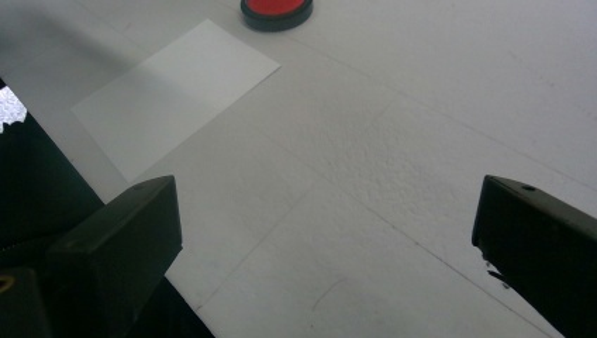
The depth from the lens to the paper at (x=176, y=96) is 25 centimetres.
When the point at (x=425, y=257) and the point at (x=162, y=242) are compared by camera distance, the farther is the point at (x=425, y=257).
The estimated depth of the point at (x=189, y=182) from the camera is 21 centimetres.
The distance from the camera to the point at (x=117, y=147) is 23 centimetres.
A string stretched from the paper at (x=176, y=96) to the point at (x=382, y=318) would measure 22 centimetres.
